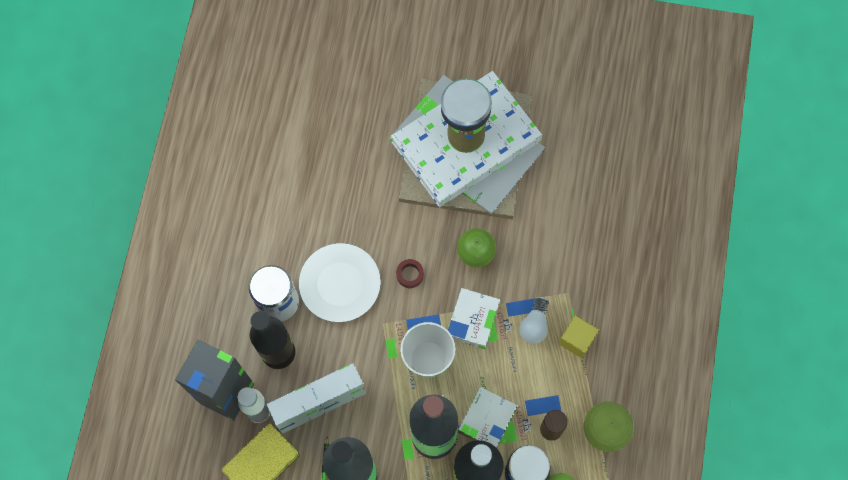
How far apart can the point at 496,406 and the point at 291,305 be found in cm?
38.9

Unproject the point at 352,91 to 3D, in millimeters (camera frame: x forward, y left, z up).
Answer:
(2302, 133, 276)

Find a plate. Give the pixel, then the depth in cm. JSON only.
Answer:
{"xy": [339, 282], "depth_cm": 218.7}

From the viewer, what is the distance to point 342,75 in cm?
231.2

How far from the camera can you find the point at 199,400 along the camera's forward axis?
2.064 meters

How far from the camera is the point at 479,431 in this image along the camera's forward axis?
2078 millimetres

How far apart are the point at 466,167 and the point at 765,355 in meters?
1.027

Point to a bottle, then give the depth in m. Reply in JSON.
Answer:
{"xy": [253, 405], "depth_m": 2.008}

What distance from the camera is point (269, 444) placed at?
6.808 ft

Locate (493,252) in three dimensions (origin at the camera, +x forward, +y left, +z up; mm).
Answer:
(2157, -121, -22)

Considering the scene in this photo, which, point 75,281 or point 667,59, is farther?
point 75,281

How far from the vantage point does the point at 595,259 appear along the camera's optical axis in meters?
2.198

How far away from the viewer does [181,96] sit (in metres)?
2.303

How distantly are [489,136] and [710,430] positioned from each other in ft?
3.239

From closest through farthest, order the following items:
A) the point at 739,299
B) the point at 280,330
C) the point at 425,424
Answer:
the point at 425,424 < the point at 280,330 < the point at 739,299

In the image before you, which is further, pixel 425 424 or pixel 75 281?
pixel 75 281

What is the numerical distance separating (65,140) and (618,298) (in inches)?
59.44

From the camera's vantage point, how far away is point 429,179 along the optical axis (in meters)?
2.183

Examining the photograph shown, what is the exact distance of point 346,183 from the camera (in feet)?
7.372
